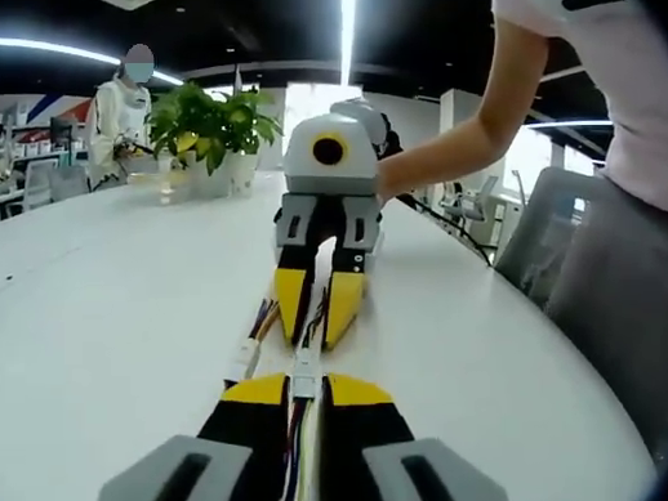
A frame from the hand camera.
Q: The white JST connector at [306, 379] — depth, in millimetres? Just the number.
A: 121
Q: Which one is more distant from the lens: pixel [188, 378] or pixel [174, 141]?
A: pixel [174, 141]
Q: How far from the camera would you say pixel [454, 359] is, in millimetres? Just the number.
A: 160
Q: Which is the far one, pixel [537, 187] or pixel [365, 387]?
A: pixel [537, 187]
